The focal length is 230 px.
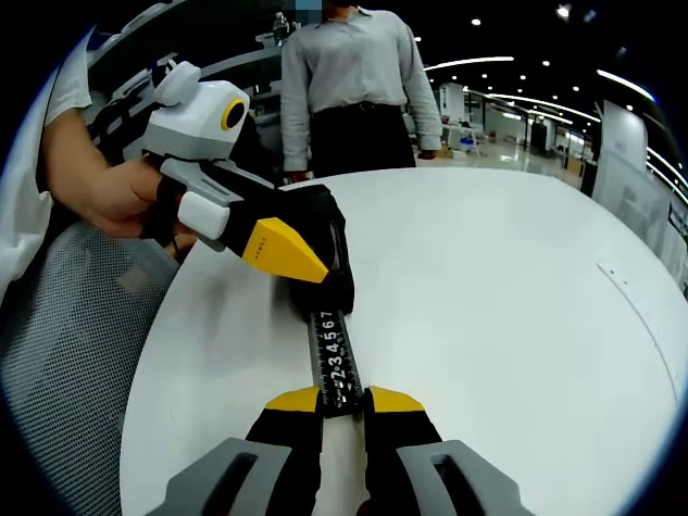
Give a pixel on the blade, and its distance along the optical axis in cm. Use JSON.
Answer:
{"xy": [333, 350], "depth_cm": 13.7}

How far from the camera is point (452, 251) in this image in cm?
23.2

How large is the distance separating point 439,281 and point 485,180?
390 millimetres

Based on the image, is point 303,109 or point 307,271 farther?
point 303,109

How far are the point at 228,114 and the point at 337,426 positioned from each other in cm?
21.0

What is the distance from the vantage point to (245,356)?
6.13 inches

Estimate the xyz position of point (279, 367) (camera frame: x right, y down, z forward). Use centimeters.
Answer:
(-4.6, 7.8, 14.6)

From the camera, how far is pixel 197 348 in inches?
6.42

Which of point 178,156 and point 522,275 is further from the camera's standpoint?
point 522,275

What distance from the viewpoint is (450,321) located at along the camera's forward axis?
0.16 meters

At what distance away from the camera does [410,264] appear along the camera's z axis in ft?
0.73

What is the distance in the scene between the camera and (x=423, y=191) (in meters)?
0.39

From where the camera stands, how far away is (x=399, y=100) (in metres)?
0.61

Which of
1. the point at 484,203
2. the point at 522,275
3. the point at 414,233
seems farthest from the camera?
the point at 484,203

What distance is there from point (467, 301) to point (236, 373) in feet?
0.64

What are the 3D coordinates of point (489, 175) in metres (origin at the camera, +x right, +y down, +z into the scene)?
(0.364, -0.214, 0.470)

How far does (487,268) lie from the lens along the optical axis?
0.20 meters

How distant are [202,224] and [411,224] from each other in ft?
0.81
